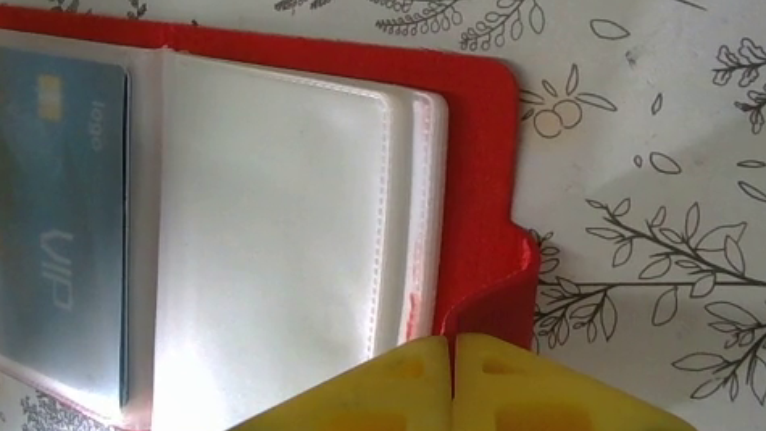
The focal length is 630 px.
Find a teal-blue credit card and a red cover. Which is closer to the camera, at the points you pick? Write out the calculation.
Teal-blue credit card: pixel (54, 112), depth ~ 15.2 cm
Red cover: pixel (491, 257), depth ~ 11.6 cm
Depths: 11.6 < 15.2
Closer: red cover
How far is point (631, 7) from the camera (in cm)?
10.2
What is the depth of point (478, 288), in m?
0.12
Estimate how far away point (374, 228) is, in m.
0.12
